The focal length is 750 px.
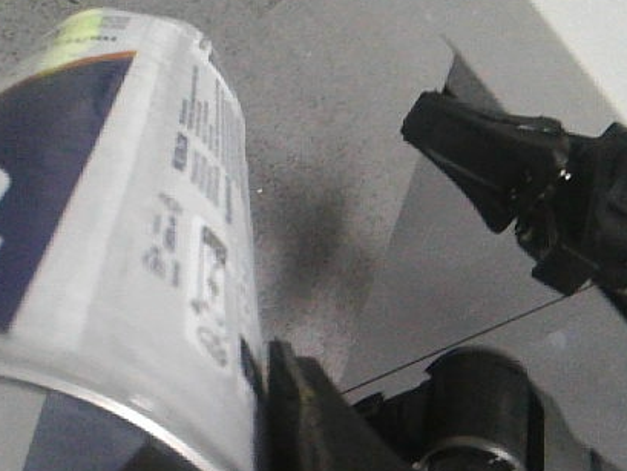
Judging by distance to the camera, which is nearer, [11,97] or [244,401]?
[244,401]

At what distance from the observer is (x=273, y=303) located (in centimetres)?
43.4

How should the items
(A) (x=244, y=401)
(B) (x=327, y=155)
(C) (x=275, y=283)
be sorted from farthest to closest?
(B) (x=327, y=155) > (C) (x=275, y=283) > (A) (x=244, y=401)

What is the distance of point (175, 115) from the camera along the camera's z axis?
0.131 metres

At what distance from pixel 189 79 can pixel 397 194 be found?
47.9 cm

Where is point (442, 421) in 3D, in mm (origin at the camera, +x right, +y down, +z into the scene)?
(67, 97, 401)

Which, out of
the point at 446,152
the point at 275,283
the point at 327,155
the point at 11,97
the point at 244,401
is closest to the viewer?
the point at 244,401

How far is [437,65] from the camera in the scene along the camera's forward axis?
2.694 ft

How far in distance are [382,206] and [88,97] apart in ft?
1.560

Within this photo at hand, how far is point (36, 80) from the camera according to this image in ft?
0.421

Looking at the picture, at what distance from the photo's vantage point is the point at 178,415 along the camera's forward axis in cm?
7.8

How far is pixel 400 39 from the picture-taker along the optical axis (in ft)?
2.540

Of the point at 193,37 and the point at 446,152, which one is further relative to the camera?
the point at 446,152

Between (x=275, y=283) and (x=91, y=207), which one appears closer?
(x=91, y=207)

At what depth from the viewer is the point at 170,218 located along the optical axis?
103mm

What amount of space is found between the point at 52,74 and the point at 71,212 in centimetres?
4.8

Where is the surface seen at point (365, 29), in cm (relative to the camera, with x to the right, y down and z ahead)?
(4.8, -19.2, 71.5)

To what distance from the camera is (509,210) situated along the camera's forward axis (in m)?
0.379

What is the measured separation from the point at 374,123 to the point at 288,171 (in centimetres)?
16.0

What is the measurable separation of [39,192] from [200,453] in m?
0.040

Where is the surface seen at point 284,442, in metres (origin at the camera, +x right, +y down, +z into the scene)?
(-0.004, 0.025, 0.090)

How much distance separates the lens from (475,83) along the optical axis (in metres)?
0.886

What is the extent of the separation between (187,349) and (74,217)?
2.2 centimetres
